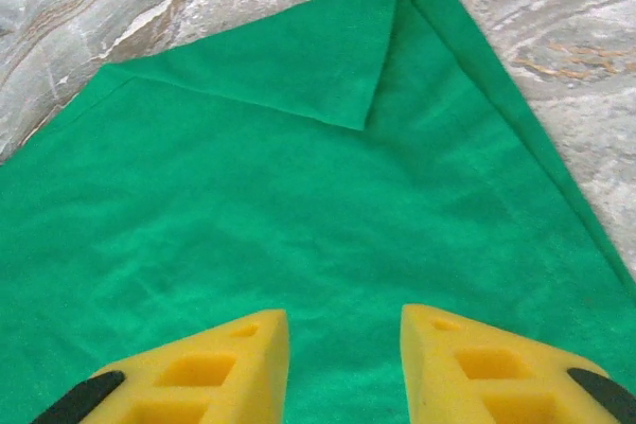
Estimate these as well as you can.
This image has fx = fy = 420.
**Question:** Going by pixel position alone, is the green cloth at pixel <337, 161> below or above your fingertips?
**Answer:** Above.

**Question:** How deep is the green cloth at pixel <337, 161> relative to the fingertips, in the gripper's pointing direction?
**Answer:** 10.2 cm.

